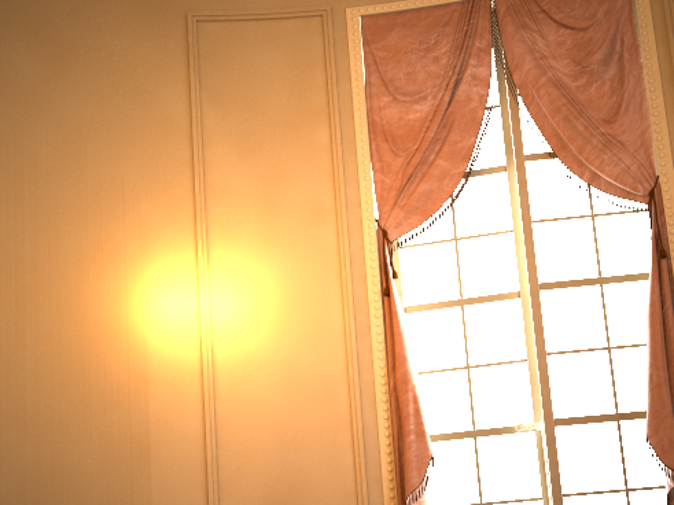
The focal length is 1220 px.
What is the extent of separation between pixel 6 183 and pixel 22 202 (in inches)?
4.4

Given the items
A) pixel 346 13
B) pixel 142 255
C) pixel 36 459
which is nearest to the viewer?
pixel 36 459

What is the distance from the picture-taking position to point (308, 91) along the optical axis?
5.87 metres

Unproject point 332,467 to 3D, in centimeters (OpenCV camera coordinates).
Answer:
(-2, 96, 540)

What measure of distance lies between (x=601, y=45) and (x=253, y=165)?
170cm

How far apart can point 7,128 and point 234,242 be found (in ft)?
3.73

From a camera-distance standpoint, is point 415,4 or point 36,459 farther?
point 415,4

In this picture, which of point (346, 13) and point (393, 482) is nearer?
point (393, 482)

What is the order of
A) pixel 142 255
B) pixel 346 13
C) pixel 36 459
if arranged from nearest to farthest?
pixel 36 459 < pixel 142 255 < pixel 346 13

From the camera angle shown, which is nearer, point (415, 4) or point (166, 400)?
point (166, 400)

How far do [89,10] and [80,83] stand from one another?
38cm

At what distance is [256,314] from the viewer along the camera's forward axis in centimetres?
557

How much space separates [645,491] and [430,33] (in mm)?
2351

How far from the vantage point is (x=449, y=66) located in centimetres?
580

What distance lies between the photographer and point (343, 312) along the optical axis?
5579 mm

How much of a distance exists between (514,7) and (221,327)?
6.71 ft

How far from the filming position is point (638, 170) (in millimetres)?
5378

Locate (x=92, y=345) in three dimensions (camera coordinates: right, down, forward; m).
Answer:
(-1.08, 0.41, 5.41)

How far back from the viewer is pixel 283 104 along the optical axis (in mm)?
5850

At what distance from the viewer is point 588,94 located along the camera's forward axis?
5.56 m

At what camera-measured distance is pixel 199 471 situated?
5361mm

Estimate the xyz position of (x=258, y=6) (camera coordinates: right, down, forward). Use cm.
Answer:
(-38, -120, 598)

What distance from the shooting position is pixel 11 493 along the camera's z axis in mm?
5136
